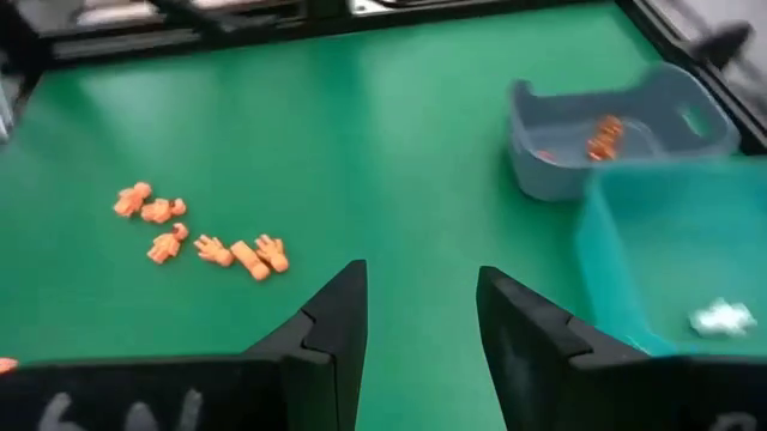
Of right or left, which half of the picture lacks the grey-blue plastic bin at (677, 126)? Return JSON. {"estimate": "left"}
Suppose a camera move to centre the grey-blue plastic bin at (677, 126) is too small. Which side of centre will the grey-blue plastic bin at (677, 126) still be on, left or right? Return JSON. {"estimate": "right"}
